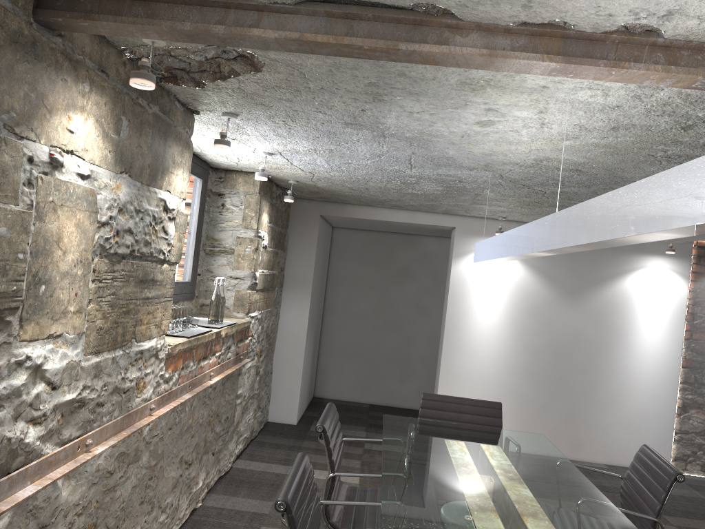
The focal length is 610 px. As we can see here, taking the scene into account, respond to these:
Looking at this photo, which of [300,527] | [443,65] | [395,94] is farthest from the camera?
[395,94]

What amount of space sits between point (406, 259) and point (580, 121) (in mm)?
4882

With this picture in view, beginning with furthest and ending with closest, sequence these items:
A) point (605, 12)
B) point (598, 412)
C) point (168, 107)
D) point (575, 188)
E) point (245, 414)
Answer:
point (598, 412) → point (245, 414) → point (575, 188) → point (168, 107) → point (605, 12)

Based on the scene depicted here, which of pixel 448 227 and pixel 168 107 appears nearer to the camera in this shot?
pixel 168 107

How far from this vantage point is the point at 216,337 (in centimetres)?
362

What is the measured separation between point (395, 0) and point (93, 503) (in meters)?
2.00

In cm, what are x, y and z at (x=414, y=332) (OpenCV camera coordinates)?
(72, 79, 712)

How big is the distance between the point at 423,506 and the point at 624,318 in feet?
13.8

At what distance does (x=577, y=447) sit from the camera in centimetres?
565

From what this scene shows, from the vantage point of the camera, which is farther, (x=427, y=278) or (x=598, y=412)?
(x=427, y=278)

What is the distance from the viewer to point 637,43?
5.02 feet

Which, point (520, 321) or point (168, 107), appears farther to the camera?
point (520, 321)

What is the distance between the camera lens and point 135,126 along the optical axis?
2.24 metres

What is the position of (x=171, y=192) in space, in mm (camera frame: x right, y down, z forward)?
(-792, -315, 2676)

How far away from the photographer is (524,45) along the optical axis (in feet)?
5.09

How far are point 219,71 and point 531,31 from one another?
1.17 m

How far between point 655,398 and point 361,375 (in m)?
3.08

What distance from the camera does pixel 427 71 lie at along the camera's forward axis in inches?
75.9

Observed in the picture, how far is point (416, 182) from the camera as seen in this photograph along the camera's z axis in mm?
4120

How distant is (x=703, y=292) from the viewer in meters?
5.36

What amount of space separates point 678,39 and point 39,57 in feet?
5.35

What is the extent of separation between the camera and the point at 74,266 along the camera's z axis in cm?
191

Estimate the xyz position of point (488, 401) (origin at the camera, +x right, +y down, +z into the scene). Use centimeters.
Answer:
(80, 81, 358)
